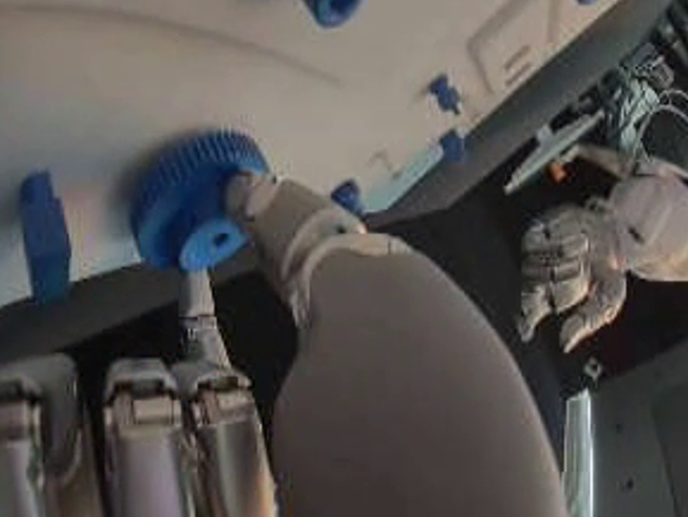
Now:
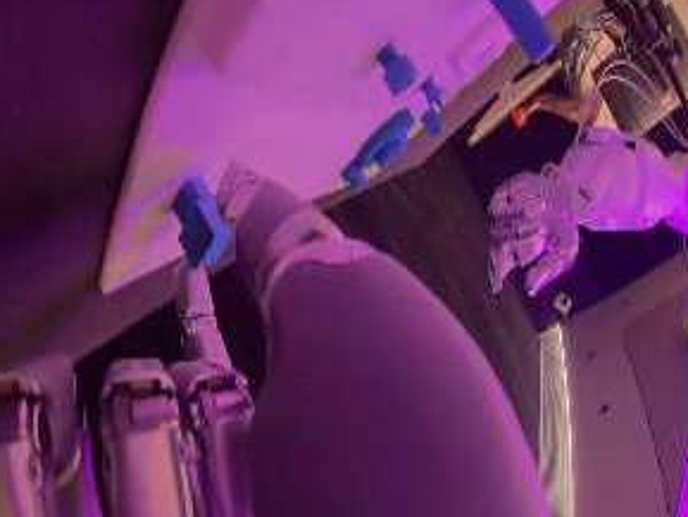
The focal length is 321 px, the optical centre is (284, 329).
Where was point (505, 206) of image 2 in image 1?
[542, 241]
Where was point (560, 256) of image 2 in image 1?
[603, 305]
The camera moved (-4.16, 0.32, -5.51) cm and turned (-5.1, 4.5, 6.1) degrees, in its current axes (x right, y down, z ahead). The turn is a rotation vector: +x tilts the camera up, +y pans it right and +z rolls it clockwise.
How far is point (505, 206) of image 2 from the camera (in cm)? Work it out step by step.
In image 1: (542, 241)
Lens distortion: too large to triangulate
Depth ≈ 31.9 cm
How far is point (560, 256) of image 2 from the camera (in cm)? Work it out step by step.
In image 1: (603, 305)
Lens distortion: too large to triangulate
Depth ≈ 28.7 cm
